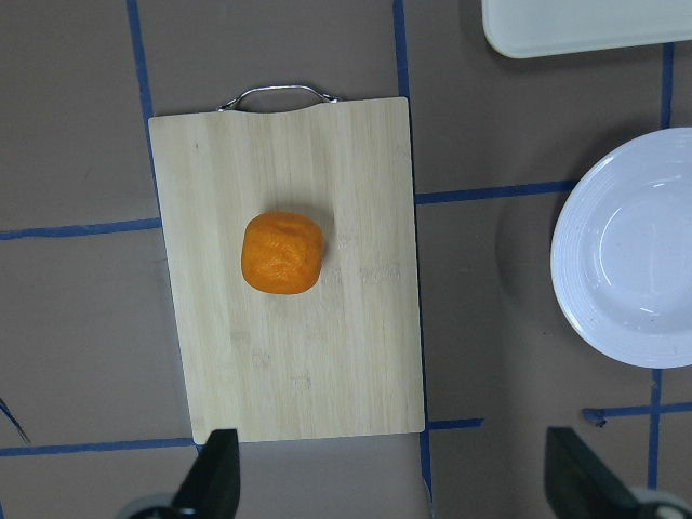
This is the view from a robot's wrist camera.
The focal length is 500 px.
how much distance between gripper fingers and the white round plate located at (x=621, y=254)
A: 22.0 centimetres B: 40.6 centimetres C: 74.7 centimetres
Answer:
B
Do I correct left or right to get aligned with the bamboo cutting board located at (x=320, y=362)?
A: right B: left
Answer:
B
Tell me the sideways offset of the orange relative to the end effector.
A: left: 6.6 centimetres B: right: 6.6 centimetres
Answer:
A
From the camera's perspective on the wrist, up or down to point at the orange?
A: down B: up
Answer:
B
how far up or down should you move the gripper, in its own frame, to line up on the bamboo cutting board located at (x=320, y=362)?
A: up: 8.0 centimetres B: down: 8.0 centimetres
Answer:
B
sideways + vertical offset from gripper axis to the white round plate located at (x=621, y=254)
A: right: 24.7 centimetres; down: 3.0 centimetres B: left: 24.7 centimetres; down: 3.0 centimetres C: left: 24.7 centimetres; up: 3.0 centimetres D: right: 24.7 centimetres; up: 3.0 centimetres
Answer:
D
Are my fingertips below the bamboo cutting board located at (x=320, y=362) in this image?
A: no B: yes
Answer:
B
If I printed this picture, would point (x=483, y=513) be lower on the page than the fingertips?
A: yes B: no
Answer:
A
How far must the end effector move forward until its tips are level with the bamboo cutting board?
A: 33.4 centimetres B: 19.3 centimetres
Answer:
A
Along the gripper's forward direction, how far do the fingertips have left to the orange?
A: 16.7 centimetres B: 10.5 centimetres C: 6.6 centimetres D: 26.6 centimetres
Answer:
D
